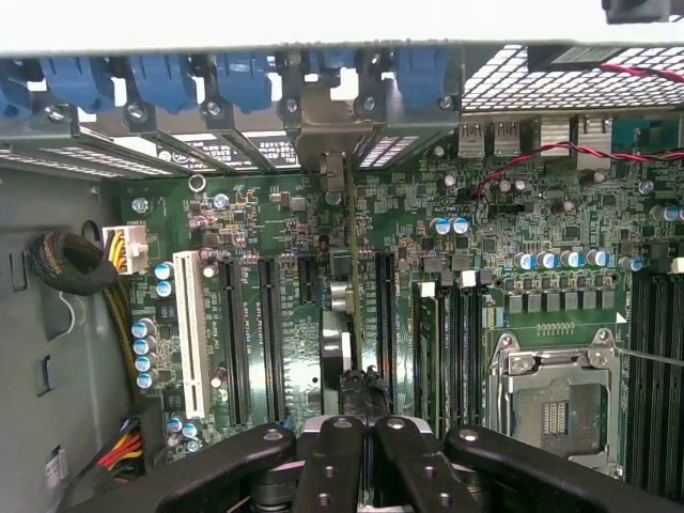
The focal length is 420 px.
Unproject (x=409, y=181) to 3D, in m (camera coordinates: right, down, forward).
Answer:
(0.036, -0.042, 0.222)

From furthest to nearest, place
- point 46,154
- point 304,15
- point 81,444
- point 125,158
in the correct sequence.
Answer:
point 81,444 → point 125,158 → point 46,154 → point 304,15

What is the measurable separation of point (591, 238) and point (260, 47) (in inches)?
8.67

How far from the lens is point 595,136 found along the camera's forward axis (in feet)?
0.637

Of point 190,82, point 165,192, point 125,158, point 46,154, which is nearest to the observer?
point 190,82

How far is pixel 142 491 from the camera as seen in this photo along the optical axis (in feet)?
0.255

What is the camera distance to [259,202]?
220 mm

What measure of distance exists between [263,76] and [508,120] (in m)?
0.141

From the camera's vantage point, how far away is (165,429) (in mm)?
223

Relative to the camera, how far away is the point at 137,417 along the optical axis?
20.6cm

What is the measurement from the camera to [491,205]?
0.223 m

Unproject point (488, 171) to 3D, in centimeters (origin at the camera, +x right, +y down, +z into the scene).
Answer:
(7.8, -4.8, 22.2)

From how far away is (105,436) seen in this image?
0.204m

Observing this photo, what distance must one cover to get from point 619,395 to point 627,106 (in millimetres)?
159

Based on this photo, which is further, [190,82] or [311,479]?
[190,82]

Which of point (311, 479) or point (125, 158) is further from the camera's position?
point (125, 158)

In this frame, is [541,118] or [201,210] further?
[201,210]

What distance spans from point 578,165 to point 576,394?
0.129 meters

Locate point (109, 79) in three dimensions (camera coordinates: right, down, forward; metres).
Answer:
(-0.057, -0.045, 0.102)

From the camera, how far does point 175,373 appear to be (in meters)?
0.226

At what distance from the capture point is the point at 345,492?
77 mm

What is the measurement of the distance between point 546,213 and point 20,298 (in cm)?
24.5
